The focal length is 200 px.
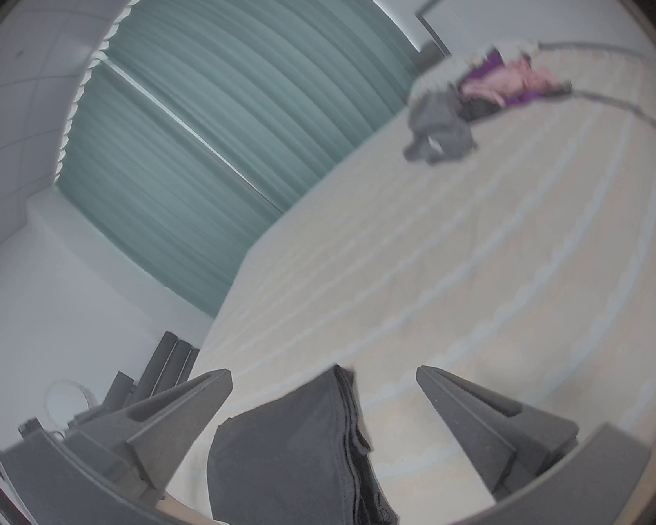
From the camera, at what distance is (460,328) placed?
180 millimetres

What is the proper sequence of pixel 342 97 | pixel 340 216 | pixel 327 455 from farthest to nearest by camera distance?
pixel 342 97 > pixel 340 216 > pixel 327 455

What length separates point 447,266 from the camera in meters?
0.238

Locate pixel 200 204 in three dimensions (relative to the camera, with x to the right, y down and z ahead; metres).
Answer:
(-1.107, -0.520, 1.567)

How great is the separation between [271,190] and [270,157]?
26.8 cm

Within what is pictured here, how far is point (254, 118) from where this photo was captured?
126.4 cm

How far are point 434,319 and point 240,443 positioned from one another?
33.6 cm

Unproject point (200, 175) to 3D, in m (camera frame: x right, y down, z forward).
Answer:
(-1.040, -0.731, 1.434)

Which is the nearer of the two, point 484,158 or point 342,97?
point 484,158

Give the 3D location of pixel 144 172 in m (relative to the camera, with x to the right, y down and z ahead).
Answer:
(-1.615, -0.824, 1.323)

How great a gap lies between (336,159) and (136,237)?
216.1cm

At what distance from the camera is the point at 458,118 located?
36.2 cm

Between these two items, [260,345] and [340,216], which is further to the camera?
[340,216]

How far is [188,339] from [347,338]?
2347 millimetres

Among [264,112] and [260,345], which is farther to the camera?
[264,112]

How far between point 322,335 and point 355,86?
1665 mm

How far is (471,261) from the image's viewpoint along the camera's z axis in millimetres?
216

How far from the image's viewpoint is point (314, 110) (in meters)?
1.283

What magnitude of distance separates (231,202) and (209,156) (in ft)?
1.376

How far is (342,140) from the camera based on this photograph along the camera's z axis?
142.3cm

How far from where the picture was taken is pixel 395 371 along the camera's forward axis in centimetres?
20.0

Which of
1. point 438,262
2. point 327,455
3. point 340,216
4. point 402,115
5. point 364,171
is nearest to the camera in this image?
point 327,455

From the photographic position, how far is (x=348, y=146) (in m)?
1.450
